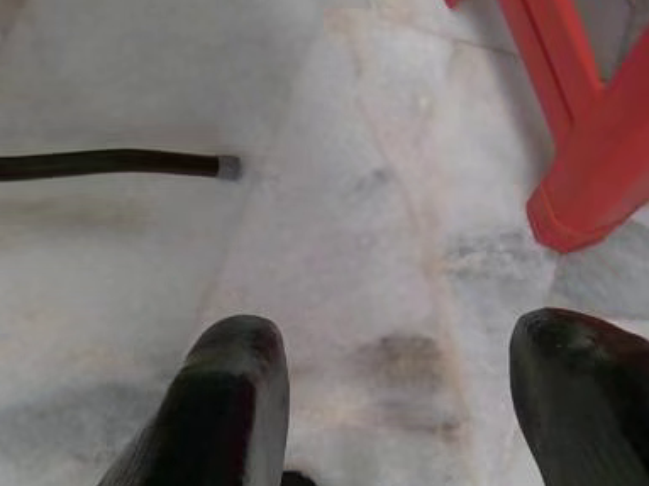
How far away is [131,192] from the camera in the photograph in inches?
28.05

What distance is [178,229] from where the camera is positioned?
700 millimetres

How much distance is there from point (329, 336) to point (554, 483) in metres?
0.583

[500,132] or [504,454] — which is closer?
[504,454]

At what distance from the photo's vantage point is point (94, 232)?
2.301 feet

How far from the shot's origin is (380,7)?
2.491 ft

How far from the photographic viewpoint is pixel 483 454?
0.630 m

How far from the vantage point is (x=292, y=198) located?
27.72 inches

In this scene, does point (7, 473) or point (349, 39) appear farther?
point (349, 39)

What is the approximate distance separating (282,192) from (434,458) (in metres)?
0.303

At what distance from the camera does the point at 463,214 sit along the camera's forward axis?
69.4 cm

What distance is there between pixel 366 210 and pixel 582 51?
0.247 meters

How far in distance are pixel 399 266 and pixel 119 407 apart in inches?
12.02

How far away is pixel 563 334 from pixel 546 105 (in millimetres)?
570

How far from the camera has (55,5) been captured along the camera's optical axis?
2.578ft

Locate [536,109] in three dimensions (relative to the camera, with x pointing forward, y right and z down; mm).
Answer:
(722, 219, -137)

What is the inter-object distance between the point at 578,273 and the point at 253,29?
1.400ft

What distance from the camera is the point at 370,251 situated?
0.686 meters

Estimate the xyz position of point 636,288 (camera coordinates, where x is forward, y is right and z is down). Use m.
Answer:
(0.676, 0.309, 0.046)

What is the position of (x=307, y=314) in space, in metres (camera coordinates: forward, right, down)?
(0.671, -0.017, 0.071)
